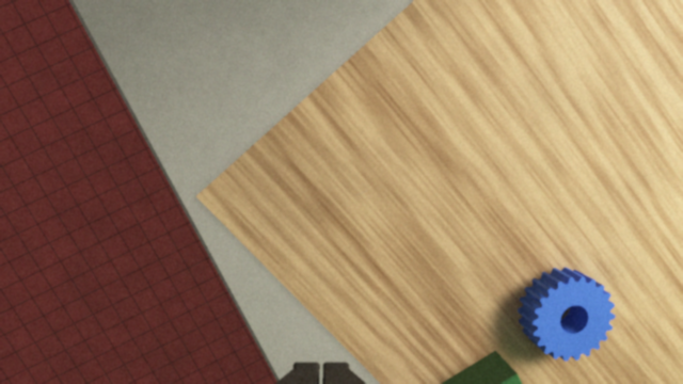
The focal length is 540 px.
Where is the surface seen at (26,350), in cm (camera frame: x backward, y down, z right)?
(-111.4, 32.7, -65.0)

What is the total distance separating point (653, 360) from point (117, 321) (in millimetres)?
1048

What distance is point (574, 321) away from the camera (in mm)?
316

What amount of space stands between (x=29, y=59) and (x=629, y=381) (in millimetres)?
1096

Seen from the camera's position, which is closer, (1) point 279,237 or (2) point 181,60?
(2) point 181,60

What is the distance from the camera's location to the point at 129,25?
26.1cm

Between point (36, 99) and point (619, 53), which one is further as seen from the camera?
point (36, 99)

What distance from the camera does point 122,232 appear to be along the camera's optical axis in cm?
110.3

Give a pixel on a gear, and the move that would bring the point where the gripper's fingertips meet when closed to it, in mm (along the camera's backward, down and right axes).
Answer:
[575,323], offset (-143, 18, 143)

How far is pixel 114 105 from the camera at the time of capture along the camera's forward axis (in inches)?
41.73

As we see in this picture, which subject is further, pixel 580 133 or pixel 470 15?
pixel 580 133

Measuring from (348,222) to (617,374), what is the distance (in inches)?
7.85

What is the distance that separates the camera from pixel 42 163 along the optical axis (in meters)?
1.058

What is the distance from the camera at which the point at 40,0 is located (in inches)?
39.73

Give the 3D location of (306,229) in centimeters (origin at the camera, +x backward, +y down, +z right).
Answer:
(-29.1, 2.0, -1.9)

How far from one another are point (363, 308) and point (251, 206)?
0.281 ft

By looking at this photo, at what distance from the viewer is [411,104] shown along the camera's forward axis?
288mm

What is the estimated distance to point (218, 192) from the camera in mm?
281
